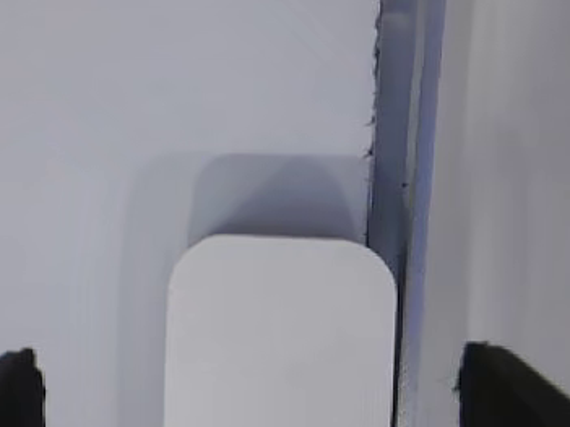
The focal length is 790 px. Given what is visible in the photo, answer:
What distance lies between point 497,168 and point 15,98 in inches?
5.72

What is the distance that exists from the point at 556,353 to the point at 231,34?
0.14 metres

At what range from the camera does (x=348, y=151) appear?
0.23 meters

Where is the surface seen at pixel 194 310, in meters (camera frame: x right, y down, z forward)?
(-0.024, 0.026, 0.209)

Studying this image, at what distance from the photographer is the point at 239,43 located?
9.05 inches

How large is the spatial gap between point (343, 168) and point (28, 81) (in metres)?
0.10

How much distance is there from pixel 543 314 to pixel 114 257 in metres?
0.13

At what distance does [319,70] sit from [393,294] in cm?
6.8

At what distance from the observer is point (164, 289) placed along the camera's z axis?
240 mm

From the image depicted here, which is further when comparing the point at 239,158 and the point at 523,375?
the point at 239,158

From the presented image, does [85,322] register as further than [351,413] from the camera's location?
Yes

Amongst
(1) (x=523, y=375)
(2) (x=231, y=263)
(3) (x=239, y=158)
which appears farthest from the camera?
(3) (x=239, y=158)

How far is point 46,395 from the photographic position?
0.800ft

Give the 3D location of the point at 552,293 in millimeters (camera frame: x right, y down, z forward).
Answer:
(84, 25, 252)

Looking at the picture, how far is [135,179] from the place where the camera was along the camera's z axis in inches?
9.25

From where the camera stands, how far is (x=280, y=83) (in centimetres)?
23.1

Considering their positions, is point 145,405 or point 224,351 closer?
point 224,351

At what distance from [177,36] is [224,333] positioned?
86 mm

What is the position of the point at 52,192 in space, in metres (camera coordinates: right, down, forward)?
(-0.069, -0.006, 0.235)

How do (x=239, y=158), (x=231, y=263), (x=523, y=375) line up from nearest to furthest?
(x=523, y=375)
(x=231, y=263)
(x=239, y=158)

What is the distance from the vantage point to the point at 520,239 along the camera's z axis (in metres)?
0.25

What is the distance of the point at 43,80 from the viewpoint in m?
0.23

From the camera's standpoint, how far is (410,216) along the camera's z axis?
23.9cm
